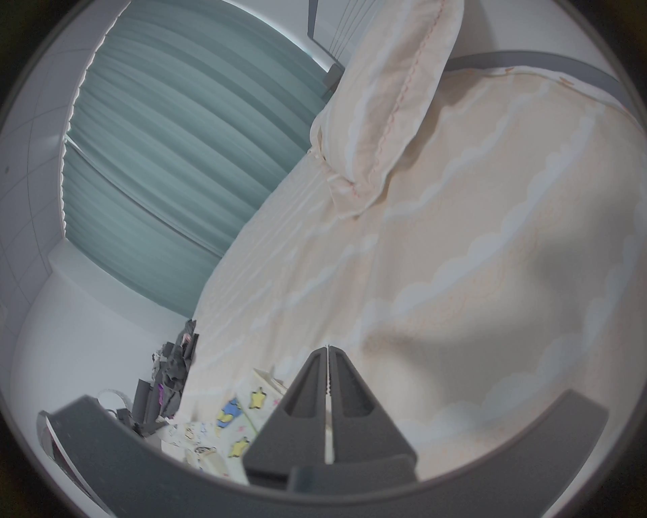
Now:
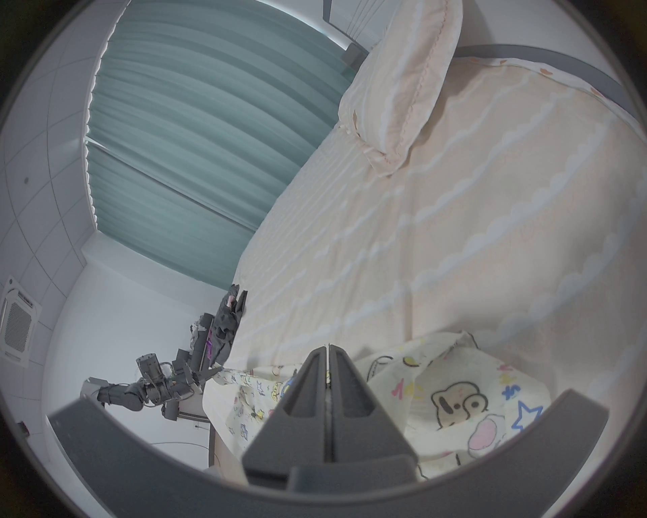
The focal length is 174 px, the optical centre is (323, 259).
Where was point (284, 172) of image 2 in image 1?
[255, 197]
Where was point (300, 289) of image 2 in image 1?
[234, 364]
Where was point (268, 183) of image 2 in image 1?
[238, 208]
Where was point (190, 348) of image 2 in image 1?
[151, 379]
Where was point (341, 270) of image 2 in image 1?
[275, 364]
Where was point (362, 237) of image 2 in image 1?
[306, 317]
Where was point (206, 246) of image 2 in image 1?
[170, 269]
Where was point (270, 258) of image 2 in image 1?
[221, 300]
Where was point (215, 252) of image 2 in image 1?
[179, 277]
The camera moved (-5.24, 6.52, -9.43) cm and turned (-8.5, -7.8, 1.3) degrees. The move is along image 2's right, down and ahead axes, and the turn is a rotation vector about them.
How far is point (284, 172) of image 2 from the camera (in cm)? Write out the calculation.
Same point in image 1: (255, 197)
Lens distortion: too large to triangulate
Depth by eye ~ 137.7 cm
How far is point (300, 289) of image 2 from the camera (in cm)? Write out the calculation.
Same point in image 1: (234, 364)
Lens distortion: too large to triangulate
Depth by eye ~ 35.7 cm
